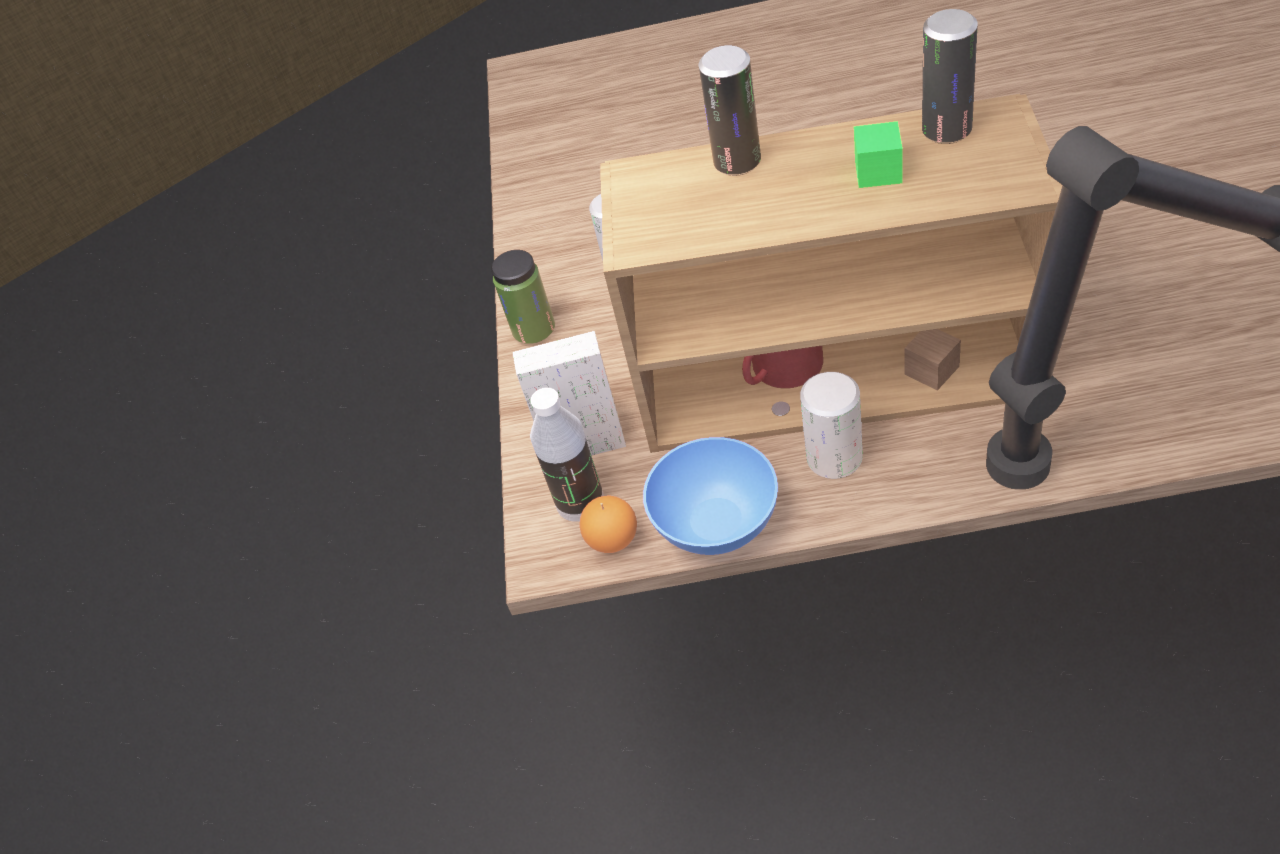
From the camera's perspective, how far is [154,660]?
7.917 ft

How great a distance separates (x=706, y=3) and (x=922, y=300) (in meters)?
2.52

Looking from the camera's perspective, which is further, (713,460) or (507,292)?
(507,292)

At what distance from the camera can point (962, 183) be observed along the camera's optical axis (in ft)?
4.11

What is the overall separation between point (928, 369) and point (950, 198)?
10.43 inches

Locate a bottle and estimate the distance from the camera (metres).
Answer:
(563,455), 1.344 metres

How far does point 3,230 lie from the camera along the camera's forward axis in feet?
10.57

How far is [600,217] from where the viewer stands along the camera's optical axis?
1.59 m

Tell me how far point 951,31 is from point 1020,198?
0.18 metres

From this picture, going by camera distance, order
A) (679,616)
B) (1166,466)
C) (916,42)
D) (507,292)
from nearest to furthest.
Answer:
(1166,466), (507,292), (916,42), (679,616)

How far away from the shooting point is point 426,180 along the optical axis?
3282 mm

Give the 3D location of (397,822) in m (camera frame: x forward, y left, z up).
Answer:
(2.105, 0.424, -0.691)

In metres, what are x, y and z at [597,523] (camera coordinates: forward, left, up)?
(1.361, 0.048, -0.109)

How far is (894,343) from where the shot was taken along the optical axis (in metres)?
1.52

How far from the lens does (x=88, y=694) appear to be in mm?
2387

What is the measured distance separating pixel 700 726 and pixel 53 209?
234.5 cm

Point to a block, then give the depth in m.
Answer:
[932, 357], 1.433 m

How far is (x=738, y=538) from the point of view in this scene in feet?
4.30

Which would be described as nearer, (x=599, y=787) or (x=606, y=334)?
(x=606, y=334)
